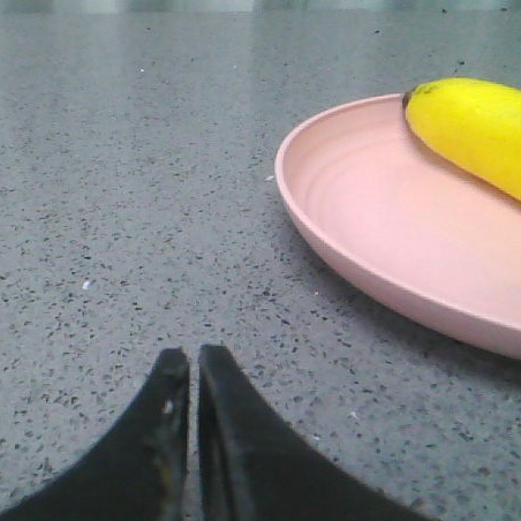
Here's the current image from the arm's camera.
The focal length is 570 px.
**Question:** How far does the TCP still need to travel forward to reach the level of the banana? Answer in millimeters. Format: JSON
**Answer:** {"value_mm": 147}

**Question:** Tell me the sideways offset of the banana relative to the end effector. Answer in millimeters. Format: JSON Count right as positive.
**Answer:** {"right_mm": 132}

**Question:** Homework: in the wrist camera image, how far above or below the gripper axis is the banana? Answer in millimeters. Format: JSON Use signs: + is down.
**Answer:** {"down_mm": -35}

